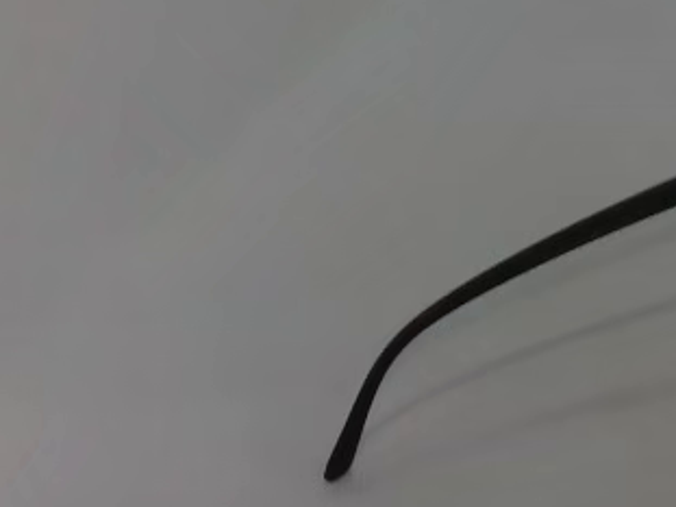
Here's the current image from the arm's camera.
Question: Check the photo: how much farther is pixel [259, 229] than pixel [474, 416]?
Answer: 7.2cm

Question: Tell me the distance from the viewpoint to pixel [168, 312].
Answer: 40.4cm

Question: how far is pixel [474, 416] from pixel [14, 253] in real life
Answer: 17.3cm

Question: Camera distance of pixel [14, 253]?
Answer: 44.0cm

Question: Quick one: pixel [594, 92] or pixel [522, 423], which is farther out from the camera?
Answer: pixel [594, 92]

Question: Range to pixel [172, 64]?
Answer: 49.6cm

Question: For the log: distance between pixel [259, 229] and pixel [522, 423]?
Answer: 11.8cm

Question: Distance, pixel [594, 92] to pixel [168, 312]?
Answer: 15.7cm

